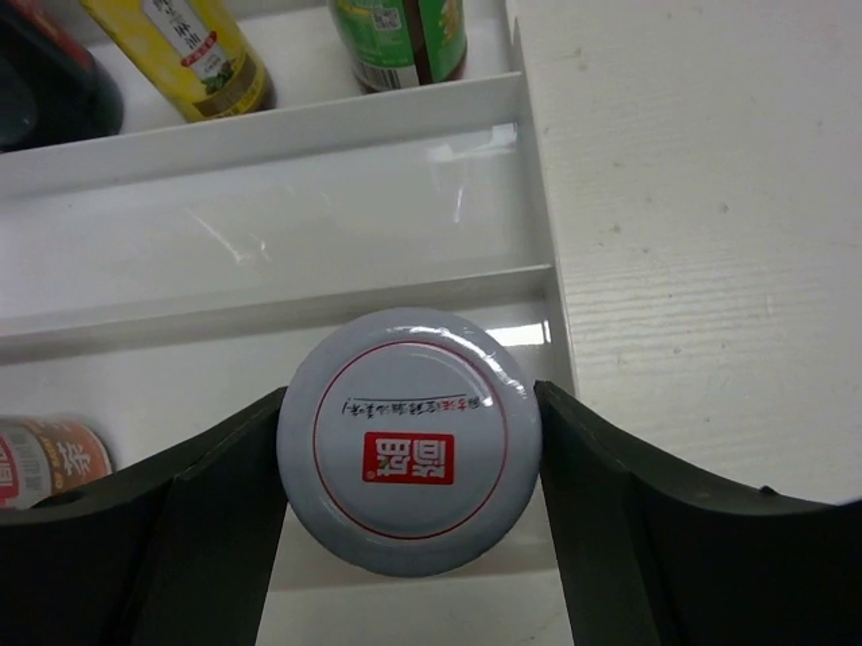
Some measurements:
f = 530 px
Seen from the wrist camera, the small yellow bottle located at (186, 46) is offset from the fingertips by 8.5 centimetres to the left.
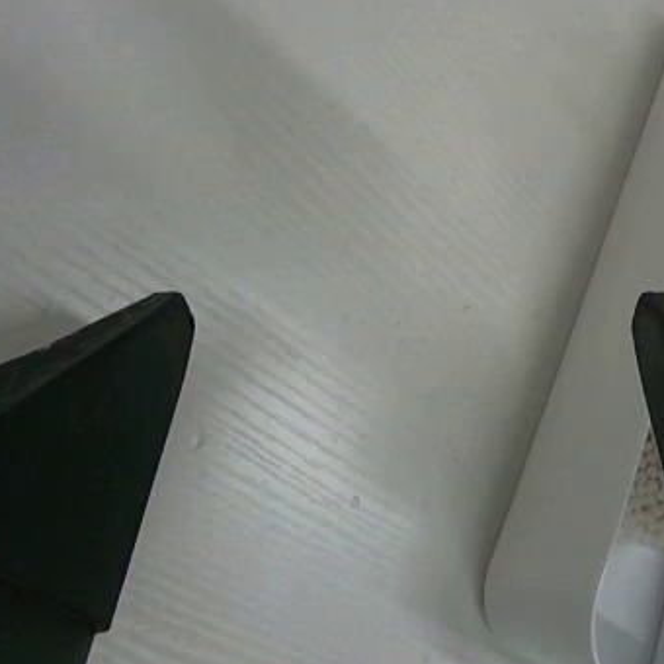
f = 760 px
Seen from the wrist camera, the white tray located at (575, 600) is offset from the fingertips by 4.3 centimetres to the right.
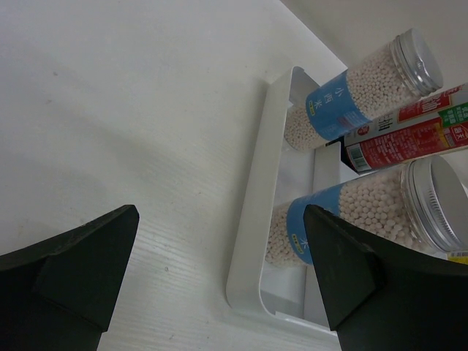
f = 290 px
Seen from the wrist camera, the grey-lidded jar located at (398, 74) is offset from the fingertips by 14.9 centimetres to the right.
